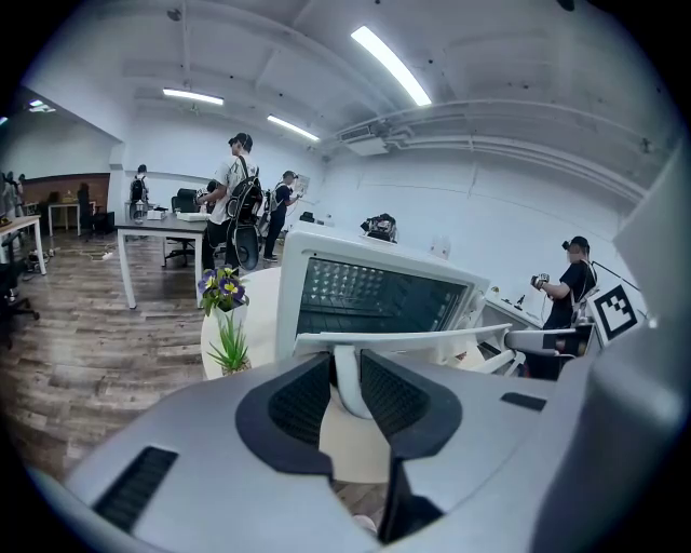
closest to lens, the spot at pixel (219, 253) or the handle near (348, 374) - The handle near (348, 374).
dist the spot at pixel (369, 246) to the handle near (348, 374) - 0.14 m.
the spot at pixel (206, 339) distance to camera - 0.28 m.
proximity winner the spot at pixel (428, 223) vs the spot at pixel (496, 277) - The spot at pixel (496, 277).
